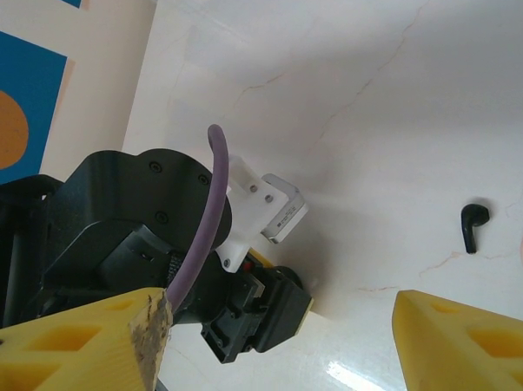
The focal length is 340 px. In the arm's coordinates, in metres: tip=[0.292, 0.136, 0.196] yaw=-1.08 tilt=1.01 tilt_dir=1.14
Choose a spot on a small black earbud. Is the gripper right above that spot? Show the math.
Small black earbud: at (475, 215)
Spot straight below the gripper: (474, 290)
Gap right in the picture ≈ 0.010 m
Gap up in the picture ≈ 0.048 m
Picture right, in the arm's axes = (cos(yaw), sin(yaw)) = (cos(-1.08), sin(-1.08)) = (0.471, -0.882)
Picture up, in the arm's axes = (-sin(yaw), cos(yaw)) = (0.882, 0.471)
Move = gap right × picture right + gap up × picture up = 0.010 × (0.471, -0.882) + 0.048 × (0.882, 0.471) = (0.047, 0.014) m
Target = tip + move = (0.292, 0.136) + (0.047, 0.014) = (0.339, 0.150) m
Distance to move = √(0.047² + 0.014²) = 0.049 m
Lined up (within 0.02 m)? 0.049 ≥ 0.02, so no
